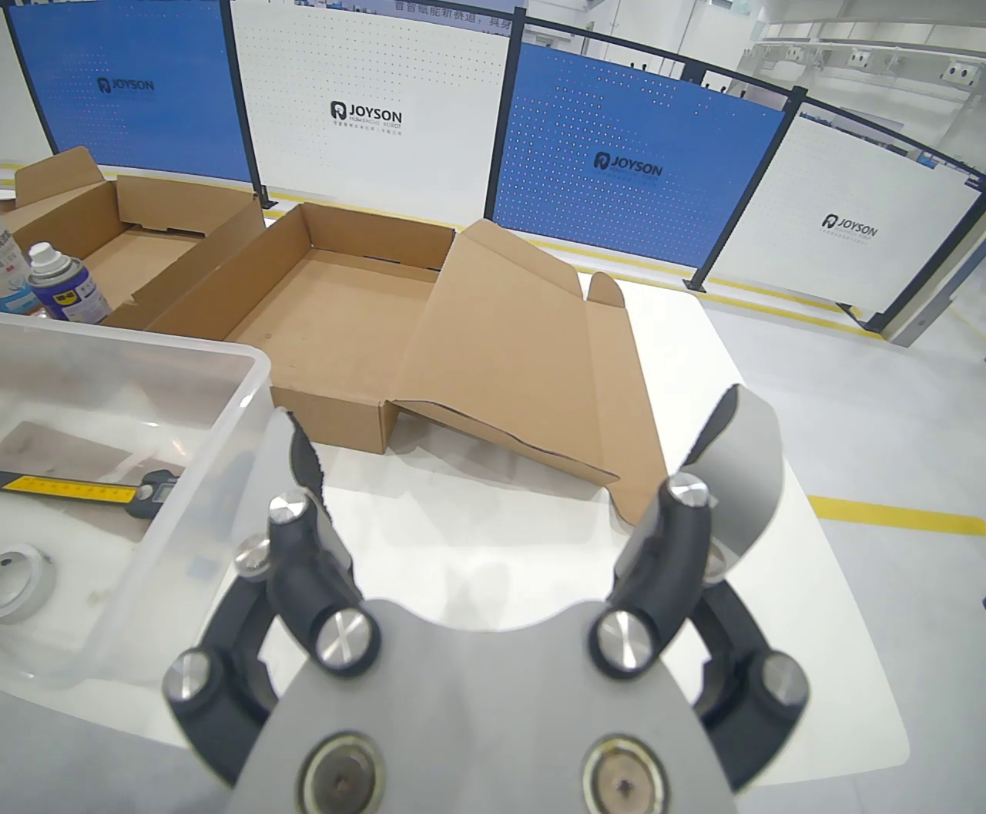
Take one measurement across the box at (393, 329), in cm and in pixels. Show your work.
Real size: about 48.0 cm
Opposite edges: (202, 280), (646, 394)
Apparent size = sqrt((646 - 202)^2 + (394 - 280)^2) = 458 px
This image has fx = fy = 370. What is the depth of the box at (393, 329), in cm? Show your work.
Distance from the camera = focal length * real size / apparent size = 370 * 48.0 / 458 = 38.8 cm
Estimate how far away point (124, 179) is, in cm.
45.7
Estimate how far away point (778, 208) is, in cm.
209.2
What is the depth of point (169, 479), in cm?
25.7
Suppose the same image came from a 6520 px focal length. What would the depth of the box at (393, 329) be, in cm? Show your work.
Distance from the camera = focal length * real size / apparent size = 6520 * 48.0 / 458 = 683.3 cm
